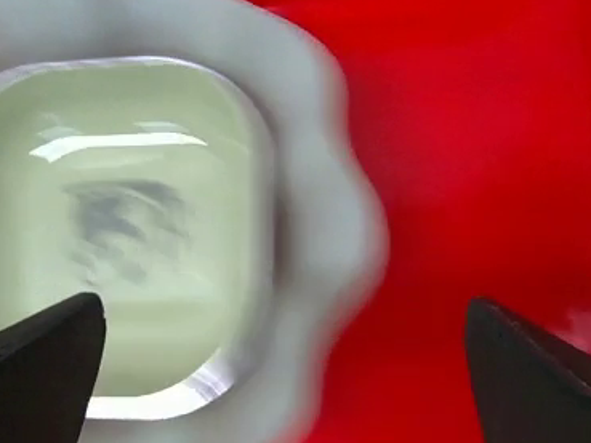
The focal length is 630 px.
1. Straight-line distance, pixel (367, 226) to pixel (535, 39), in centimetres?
13.2 centimetres
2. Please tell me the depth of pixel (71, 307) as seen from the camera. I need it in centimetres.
13.3 centimetres
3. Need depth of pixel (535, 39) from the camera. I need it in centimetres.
28.6 centimetres
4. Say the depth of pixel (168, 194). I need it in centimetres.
27.1 centimetres
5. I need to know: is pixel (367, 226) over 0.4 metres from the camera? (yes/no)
no
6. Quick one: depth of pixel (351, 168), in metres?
0.234 metres
